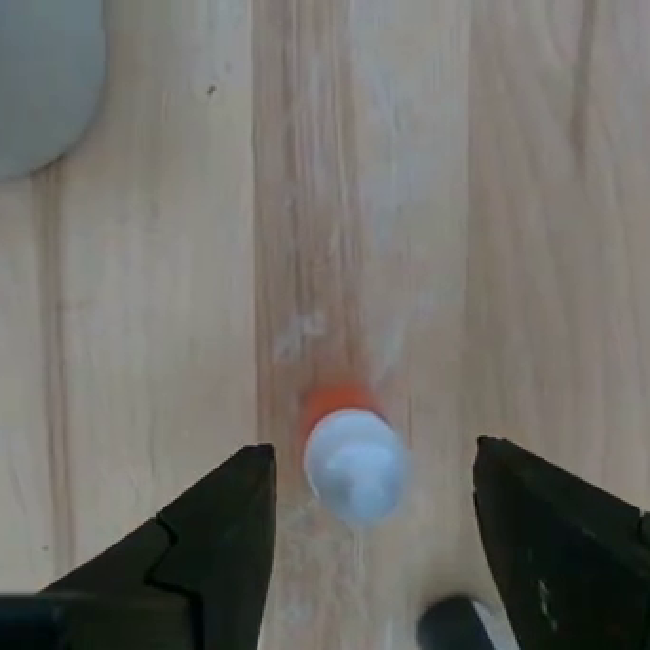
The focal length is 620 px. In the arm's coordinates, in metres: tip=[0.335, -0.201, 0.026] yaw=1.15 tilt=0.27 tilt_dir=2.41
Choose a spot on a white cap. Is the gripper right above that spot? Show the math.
White cap: pixel (356, 466)
Spot straight below the gripper: (369, 456)
Error right in the picture ≈ -0.004 m
Error up in the picture ≈ 0.001 m
Picture right, in the arm's axes = (cos(yaw), sin(yaw)) = (cos(1.15), sin(1.15)) = (0.408, 0.913)
Picture up, in the arm's axes = (-sin(yaw), cos(yaw)) = (-0.913, 0.408)
Move = error right * picture right + error up * picture up = -0.004 * (0.408, 0.913) + 0.001 * (-0.913, 0.408) = (-0.003, -0.003) m
Goal = tip + move = (0.335, -0.201) + (-0.003, -0.003) = (0.332, -0.204) m
Distance to move = sqrt((-0.003)^2 + (-0.003)^2) = 0.004 m
Lined up (within 0.02 m)? 0.004 < 0.02, so yes
